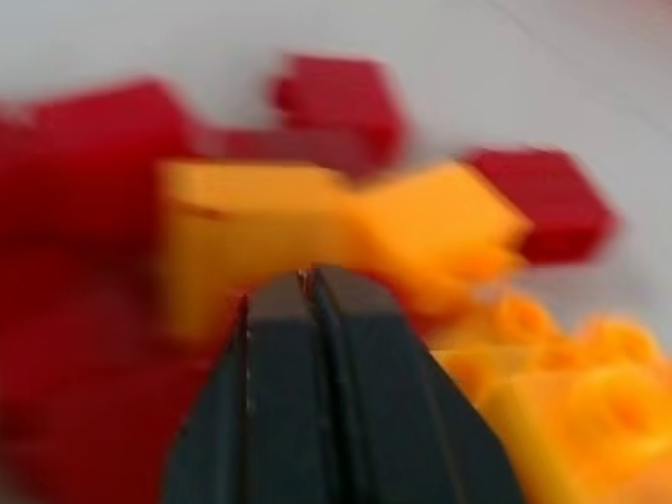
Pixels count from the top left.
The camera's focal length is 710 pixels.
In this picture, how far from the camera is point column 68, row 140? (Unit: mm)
128 mm.
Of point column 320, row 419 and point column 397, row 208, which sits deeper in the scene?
Point column 397, row 208.
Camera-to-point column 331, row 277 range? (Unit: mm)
88 mm.
